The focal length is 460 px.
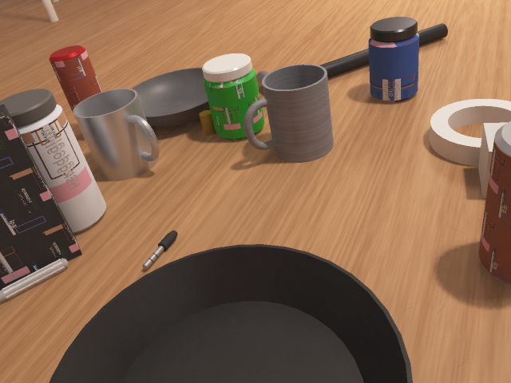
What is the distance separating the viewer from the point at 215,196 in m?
0.542

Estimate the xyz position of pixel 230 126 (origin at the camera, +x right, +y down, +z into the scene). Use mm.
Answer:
(-34, -88, 625)

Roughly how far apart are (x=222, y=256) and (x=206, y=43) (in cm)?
74.6

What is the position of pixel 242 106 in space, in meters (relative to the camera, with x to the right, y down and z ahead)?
(-0.017, -0.112, 0.609)

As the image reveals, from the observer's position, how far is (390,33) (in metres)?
0.593

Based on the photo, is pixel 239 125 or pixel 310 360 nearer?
pixel 310 360

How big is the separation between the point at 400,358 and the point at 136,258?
286mm

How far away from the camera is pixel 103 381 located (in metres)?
0.346

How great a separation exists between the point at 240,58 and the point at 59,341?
398 millimetres

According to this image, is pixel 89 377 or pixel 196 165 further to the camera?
pixel 196 165

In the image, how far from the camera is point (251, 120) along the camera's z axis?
1.761ft

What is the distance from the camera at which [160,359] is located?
36.6 cm

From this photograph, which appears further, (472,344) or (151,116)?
(151,116)

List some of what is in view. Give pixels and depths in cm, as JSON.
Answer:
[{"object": "mug", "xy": [295, 113], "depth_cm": 52.9}, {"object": "jar", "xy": [231, 94], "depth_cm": 59.7}]

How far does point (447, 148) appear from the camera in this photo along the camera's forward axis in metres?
0.513

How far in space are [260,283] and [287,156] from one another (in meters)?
0.217

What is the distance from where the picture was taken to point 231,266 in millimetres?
397

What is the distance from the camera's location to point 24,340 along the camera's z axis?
16.27 inches
